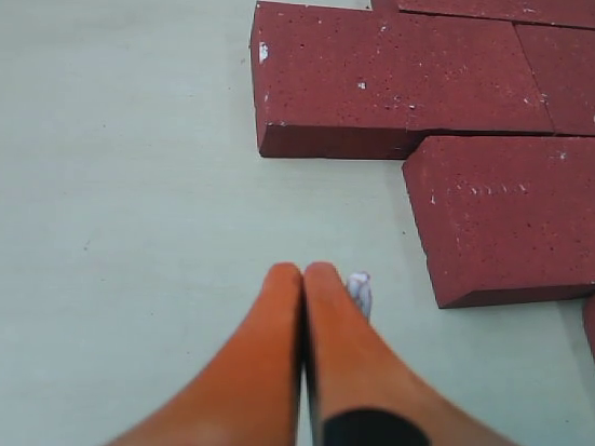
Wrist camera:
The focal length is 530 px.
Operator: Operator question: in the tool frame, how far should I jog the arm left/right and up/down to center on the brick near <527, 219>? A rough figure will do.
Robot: right 17cm; down 10cm
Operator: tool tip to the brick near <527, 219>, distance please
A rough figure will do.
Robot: 31cm
